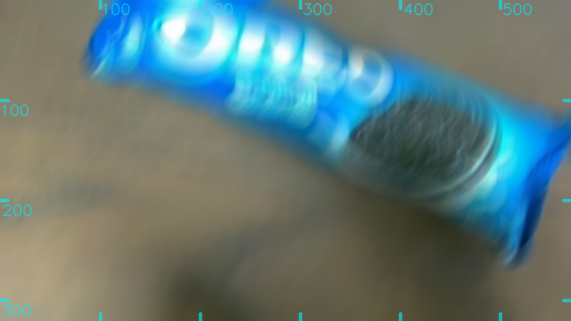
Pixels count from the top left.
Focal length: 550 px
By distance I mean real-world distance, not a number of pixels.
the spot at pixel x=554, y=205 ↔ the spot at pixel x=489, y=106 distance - 63 mm
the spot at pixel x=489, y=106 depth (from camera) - 204 mm
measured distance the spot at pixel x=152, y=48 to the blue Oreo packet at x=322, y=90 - 67 mm
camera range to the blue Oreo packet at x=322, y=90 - 199 mm
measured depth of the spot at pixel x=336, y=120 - 202 mm
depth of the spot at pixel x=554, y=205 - 240 mm
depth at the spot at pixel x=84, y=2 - 252 mm
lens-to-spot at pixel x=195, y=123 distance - 232 mm
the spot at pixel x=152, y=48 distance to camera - 209 mm
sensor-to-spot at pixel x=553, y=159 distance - 203 mm
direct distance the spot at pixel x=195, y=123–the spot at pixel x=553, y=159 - 131 mm
